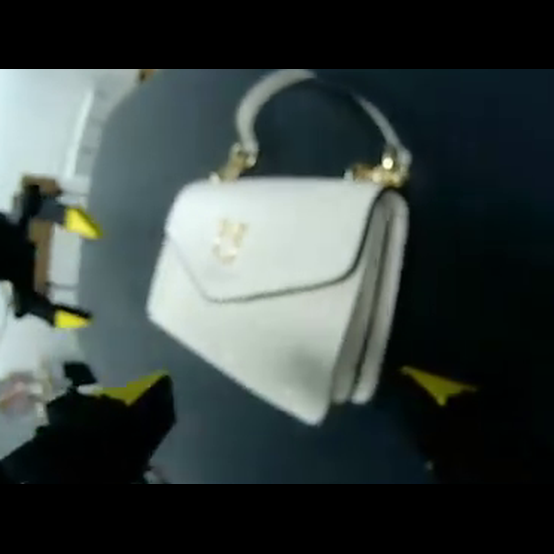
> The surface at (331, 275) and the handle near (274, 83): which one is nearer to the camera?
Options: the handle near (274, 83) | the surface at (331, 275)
the surface at (331, 275)
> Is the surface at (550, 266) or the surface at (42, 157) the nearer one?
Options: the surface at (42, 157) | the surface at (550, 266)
the surface at (550, 266)
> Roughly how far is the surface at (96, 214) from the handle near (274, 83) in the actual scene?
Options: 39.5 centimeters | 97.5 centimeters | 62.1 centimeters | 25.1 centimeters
62.1 centimeters
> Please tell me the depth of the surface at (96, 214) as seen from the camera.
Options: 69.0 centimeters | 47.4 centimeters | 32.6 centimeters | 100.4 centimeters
69.0 centimeters
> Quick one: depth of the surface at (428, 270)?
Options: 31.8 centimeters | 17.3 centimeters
17.3 centimeters
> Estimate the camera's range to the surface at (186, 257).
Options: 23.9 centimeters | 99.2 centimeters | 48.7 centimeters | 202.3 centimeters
23.9 centimeters
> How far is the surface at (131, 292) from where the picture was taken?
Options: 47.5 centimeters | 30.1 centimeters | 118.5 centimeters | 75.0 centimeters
47.5 centimeters
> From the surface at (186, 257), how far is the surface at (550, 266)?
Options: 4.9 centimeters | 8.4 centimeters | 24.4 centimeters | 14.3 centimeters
24.4 centimeters
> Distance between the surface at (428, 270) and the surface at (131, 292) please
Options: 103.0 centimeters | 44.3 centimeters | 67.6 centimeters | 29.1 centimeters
44.3 centimeters
